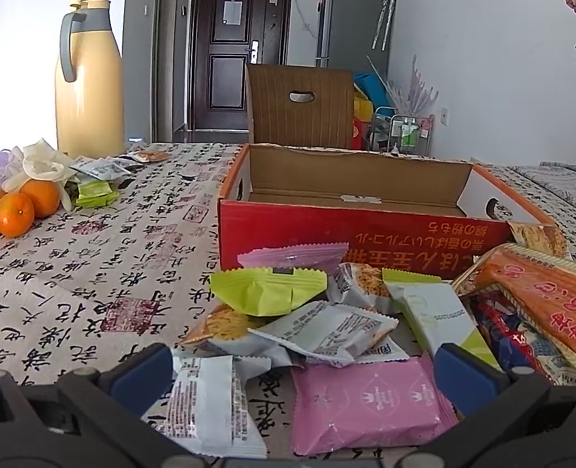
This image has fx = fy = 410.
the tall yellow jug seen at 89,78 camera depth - 64.3cm
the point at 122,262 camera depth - 37.4cm
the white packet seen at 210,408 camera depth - 19.1cm
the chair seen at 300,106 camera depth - 137.2cm
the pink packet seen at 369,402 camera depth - 20.9cm
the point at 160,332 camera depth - 28.3cm
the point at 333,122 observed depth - 141.8cm
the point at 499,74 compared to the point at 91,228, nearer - the point at 91,228
